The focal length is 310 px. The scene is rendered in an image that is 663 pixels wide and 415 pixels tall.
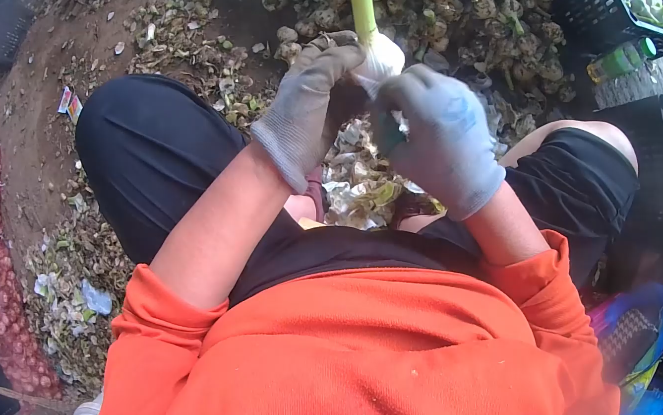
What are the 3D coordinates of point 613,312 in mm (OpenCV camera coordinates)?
(541, 190, 371)

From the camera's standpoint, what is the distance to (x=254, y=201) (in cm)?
24.5

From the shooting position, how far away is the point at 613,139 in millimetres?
246

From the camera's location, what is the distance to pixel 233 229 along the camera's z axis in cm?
23.8

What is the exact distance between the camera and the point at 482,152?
227 mm

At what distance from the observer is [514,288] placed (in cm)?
23.1

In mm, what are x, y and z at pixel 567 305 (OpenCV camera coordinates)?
(228, 91, 220)

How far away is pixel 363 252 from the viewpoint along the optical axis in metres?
0.257

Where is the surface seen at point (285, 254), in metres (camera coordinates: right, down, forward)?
(-0.045, 0.046, 0.300)

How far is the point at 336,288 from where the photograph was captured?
0.219 m

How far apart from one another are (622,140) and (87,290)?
1.259 meters

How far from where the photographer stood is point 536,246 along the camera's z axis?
236mm

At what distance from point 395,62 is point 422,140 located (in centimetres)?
8.6

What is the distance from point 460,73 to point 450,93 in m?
0.486

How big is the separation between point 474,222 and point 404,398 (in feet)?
0.545

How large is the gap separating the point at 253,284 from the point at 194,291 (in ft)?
0.185

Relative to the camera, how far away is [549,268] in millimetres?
217
